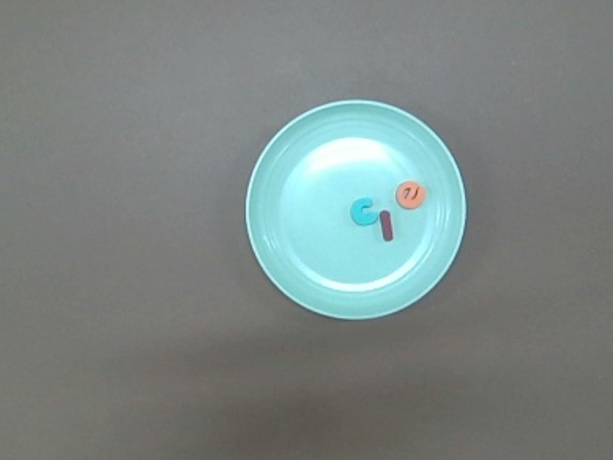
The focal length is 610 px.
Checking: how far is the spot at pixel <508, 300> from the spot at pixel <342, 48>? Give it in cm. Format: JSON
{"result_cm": 28.4}
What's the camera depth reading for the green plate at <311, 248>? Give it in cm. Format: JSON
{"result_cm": 57.2}
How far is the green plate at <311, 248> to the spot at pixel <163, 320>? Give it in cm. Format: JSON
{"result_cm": 15.9}
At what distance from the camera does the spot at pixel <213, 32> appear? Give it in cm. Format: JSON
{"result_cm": 56.9}
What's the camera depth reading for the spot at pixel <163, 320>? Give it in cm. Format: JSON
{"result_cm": 58.4}
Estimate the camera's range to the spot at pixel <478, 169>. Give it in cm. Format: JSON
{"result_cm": 57.5}
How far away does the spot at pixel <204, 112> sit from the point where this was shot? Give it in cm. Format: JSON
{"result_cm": 57.3}
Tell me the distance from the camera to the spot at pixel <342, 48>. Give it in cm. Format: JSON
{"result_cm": 56.9}
